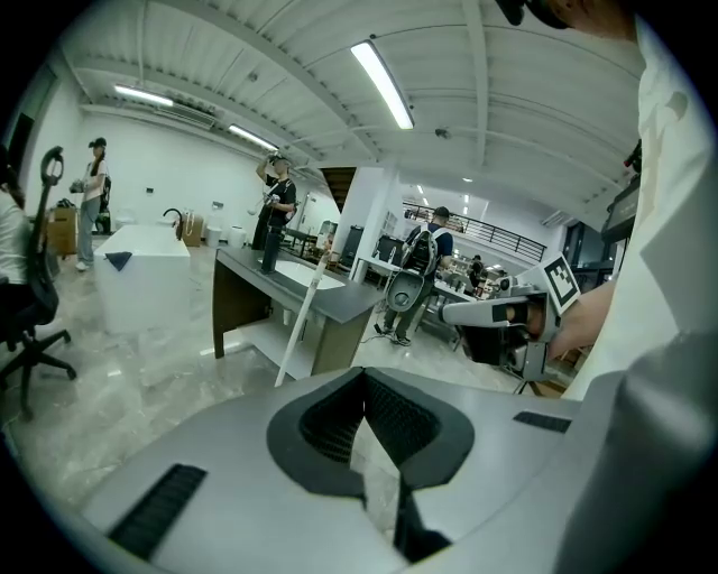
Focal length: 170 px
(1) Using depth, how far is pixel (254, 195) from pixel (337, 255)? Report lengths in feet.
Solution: 10.2
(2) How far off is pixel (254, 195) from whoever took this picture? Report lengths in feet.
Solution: 12.9
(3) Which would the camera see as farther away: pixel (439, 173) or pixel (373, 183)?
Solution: pixel (373, 183)
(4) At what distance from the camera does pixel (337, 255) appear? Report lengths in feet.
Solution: 11.4
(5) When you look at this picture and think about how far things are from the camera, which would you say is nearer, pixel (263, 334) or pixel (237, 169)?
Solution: pixel (263, 334)
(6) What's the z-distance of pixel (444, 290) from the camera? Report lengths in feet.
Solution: 7.3
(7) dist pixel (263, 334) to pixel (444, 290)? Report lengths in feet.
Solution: 7.2
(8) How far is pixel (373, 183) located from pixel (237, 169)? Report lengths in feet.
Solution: 11.4
